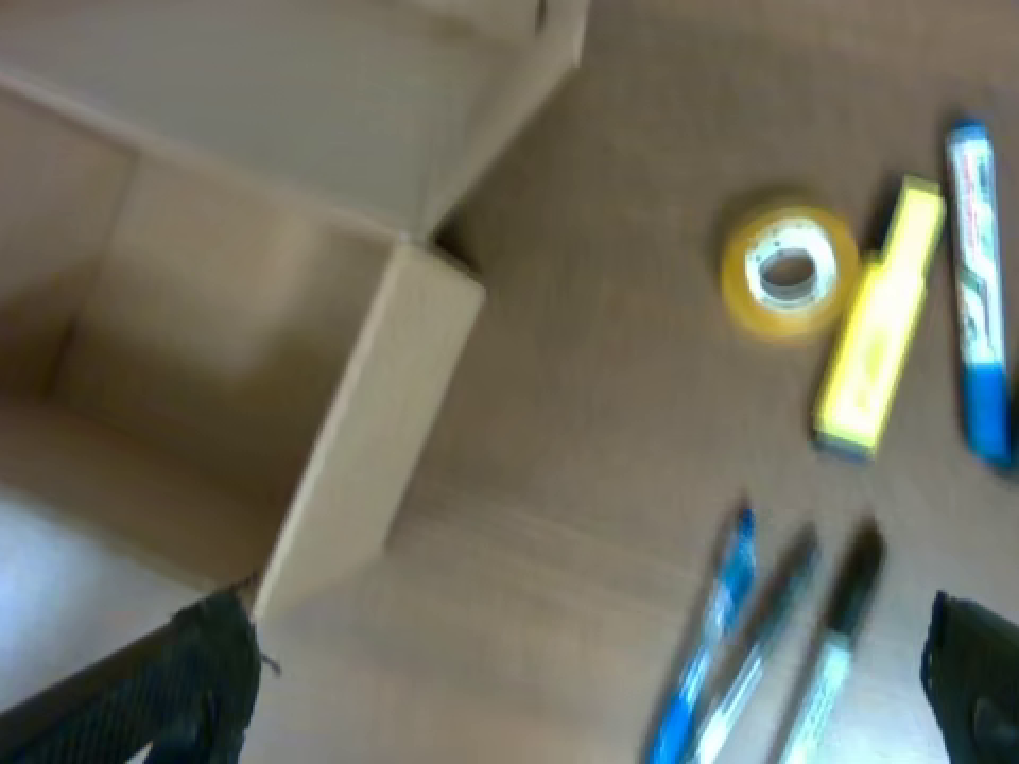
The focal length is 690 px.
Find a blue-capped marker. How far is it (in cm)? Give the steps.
Location: (969, 141)
Endpoints: (968, 121), (989, 460)
Size in pixels = sqrt((989 - 968)^2 + (460 - 121)^2) = 340 px
Actual size ≈ 14.4 cm
Distance from the camera = focal length * actual size / size in pixels = 690 * 14.4 / 340 = 29.2 cm
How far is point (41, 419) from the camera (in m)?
0.31
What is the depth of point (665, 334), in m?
0.31
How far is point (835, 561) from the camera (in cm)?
30.5
